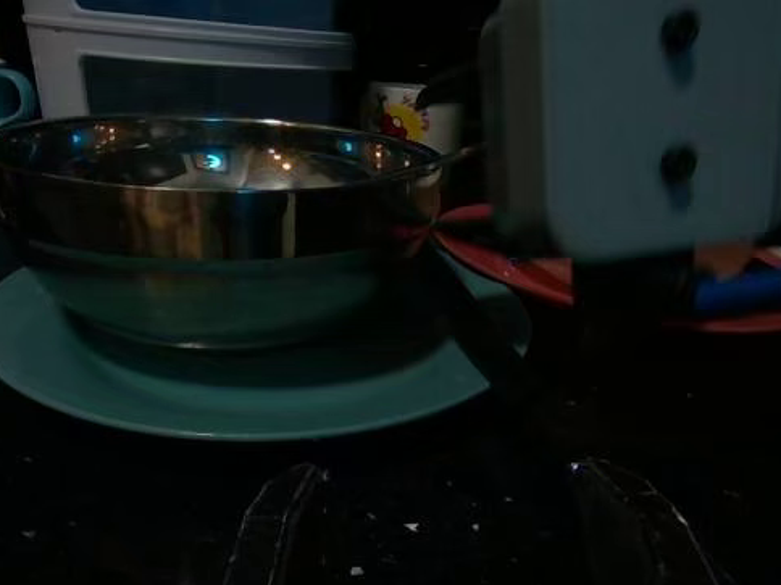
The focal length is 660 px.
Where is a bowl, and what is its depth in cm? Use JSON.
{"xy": [175, 232], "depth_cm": 19.5}
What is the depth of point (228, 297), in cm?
20.9
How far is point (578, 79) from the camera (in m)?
0.094
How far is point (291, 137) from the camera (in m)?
0.312
